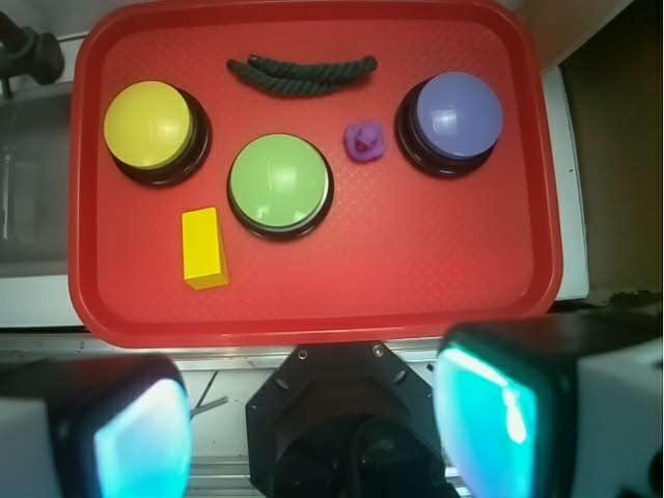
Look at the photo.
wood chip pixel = can't see any wood chip
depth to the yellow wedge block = 266 millimetres
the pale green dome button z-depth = 257 millimetres
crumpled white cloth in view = NO
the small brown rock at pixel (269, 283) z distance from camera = not visible
